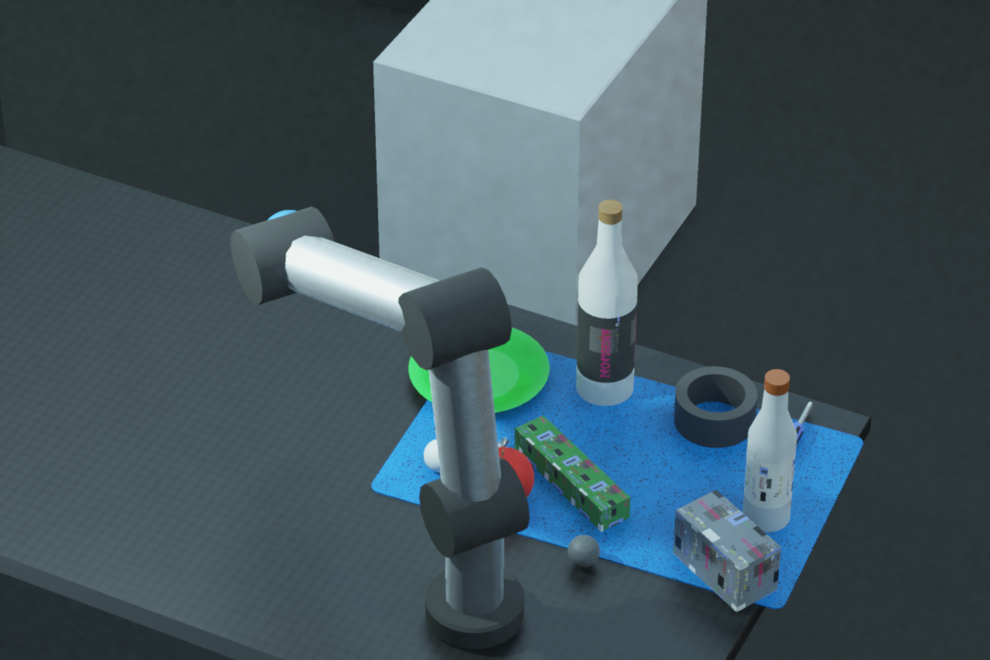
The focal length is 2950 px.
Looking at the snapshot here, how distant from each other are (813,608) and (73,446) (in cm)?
152.2

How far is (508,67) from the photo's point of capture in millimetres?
5069

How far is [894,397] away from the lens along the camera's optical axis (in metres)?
5.27

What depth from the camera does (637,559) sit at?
366.0cm

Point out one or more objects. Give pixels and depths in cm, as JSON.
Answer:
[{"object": "box", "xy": [726, 550], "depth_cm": 356.3}]

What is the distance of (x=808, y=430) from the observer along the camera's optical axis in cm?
384.3

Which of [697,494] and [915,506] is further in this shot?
[915,506]

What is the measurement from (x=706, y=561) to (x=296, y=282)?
0.62 metres

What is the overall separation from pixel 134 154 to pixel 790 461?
8.181 feet

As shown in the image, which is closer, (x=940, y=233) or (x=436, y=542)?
(x=436, y=542)

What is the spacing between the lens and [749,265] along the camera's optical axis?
555.6 centimetres

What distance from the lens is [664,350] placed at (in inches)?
211.27

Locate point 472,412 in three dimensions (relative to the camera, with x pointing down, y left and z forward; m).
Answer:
(0.094, 0.025, 3.367)

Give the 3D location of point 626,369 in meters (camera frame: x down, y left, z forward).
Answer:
(0.052, -0.171, 3.854)

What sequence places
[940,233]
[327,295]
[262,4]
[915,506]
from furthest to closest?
[262,4] > [940,233] > [915,506] > [327,295]

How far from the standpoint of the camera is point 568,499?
3.74 meters

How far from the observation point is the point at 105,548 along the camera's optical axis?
3.68 m

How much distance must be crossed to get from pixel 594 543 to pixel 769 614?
1.28m
